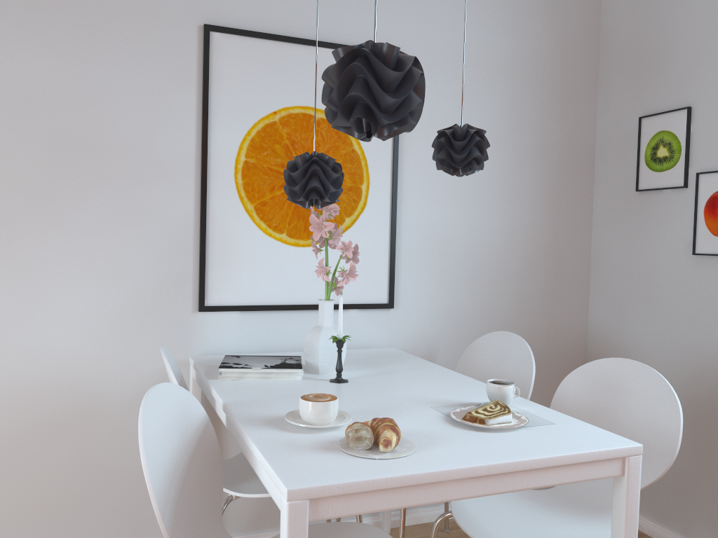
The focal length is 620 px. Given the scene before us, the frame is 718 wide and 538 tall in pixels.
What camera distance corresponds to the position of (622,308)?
279 cm

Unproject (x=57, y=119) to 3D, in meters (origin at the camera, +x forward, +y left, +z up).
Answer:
(2.11, 0.96, 0.49)

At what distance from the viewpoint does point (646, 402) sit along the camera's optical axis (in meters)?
1.82

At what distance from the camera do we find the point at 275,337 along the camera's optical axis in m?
2.42

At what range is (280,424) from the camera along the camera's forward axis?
4.83 feet

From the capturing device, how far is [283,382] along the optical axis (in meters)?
1.91

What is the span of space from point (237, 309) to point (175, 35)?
1.03 meters

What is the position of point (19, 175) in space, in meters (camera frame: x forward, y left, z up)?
(2.08, 1.07, 0.29)

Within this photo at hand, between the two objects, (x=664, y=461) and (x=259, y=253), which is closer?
(x=664, y=461)

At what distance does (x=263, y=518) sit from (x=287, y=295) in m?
0.88

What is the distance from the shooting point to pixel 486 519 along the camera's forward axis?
1.70 metres

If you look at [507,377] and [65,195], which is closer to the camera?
[65,195]

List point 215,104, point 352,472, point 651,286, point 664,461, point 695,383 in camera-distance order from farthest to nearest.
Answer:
point 651,286 → point 695,383 → point 215,104 → point 664,461 → point 352,472

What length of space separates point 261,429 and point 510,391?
26.2 inches

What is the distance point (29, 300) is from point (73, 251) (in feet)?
0.71

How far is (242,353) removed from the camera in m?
2.38

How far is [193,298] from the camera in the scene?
2304 mm

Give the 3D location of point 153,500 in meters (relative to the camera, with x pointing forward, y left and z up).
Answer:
(1.21, 0.36, -0.46)

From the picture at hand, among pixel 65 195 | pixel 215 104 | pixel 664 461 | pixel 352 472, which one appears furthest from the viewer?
pixel 215 104

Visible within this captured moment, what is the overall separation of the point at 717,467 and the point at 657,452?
86 cm

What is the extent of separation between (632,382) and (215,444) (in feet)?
4.07

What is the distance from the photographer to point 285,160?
240 centimetres

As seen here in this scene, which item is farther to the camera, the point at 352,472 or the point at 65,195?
the point at 65,195
